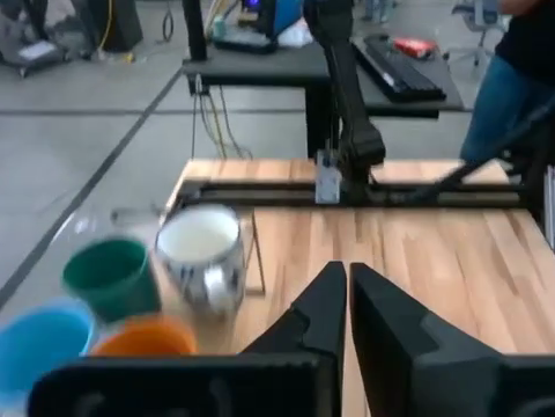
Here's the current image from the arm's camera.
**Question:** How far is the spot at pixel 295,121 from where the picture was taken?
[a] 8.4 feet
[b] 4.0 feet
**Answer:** a

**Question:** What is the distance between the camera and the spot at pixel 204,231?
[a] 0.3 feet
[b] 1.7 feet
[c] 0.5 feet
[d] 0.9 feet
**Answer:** b

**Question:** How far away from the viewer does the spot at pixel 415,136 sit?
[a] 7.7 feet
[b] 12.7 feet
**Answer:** a

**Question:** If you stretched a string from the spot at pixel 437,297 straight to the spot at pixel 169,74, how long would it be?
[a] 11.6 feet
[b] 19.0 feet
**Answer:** a

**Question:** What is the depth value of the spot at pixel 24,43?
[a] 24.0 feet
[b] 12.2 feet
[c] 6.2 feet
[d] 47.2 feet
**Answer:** b

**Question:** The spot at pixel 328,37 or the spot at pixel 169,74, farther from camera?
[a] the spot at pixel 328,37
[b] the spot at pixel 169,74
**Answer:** b

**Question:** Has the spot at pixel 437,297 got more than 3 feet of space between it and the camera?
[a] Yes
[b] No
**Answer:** b

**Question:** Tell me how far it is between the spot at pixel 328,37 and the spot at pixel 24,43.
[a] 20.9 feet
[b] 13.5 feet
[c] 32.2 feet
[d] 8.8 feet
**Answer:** b

